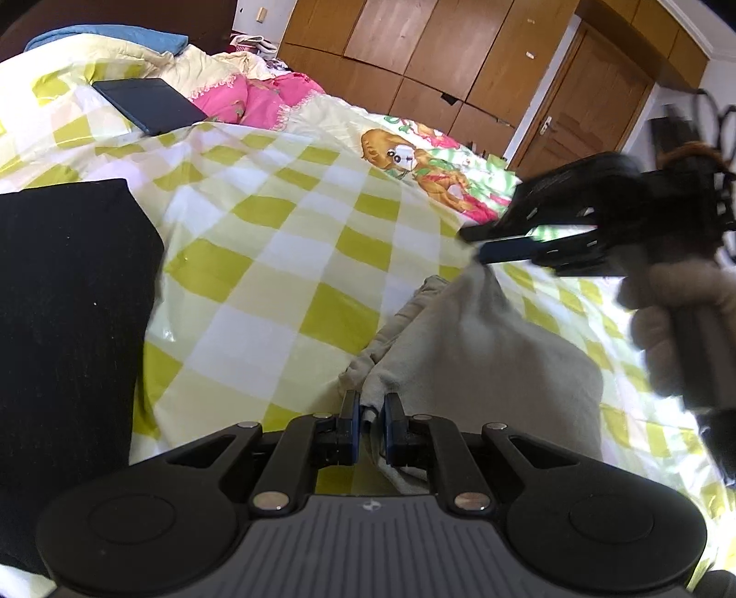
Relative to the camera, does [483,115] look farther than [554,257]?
Yes

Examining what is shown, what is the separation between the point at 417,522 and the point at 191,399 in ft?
0.493

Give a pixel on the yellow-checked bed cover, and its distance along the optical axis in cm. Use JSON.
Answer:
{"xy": [295, 258], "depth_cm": 28.1}

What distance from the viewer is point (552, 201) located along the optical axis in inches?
6.65

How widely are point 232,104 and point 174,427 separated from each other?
0.694 meters

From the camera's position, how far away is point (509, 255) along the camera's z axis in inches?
9.11

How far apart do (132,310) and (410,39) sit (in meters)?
2.255

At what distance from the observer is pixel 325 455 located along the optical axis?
9.5 centimetres

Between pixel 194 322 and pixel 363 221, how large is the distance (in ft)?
0.773

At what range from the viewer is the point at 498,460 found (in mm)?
78

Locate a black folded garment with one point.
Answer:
(65, 322)

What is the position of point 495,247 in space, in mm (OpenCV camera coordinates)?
(89, -51, 230)

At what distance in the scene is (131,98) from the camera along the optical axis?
0.356 m

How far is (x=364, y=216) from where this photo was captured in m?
0.392

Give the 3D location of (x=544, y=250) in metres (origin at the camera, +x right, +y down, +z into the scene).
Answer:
(0.130, -0.051, 0.229)

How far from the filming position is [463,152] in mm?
965

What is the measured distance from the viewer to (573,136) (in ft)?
7.338

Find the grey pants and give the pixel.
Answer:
(497, 350)

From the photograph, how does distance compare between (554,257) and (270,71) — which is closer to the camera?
(554,257)

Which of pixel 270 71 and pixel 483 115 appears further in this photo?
pixel 483 115
